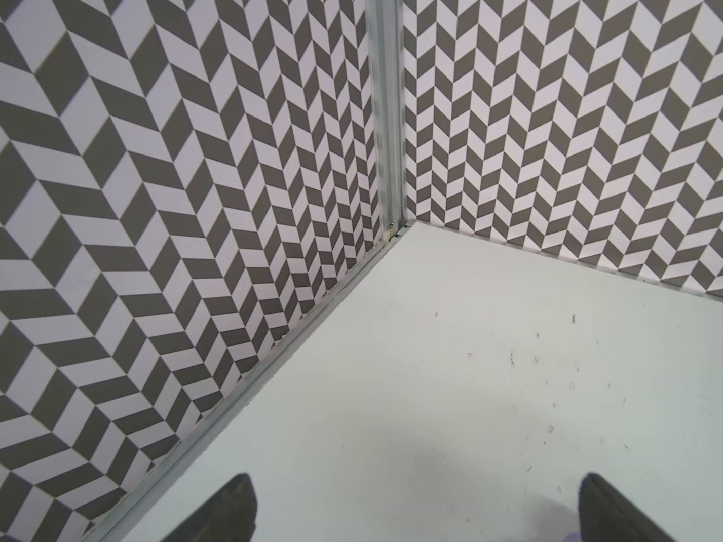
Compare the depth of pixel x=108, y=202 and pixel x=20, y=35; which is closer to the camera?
pixel x=20, y=35
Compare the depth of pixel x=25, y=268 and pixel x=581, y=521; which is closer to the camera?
pixel x=581, y=521
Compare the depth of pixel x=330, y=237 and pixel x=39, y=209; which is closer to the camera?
pixel x=39, y=209
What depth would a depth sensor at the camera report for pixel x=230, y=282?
0.348 meters
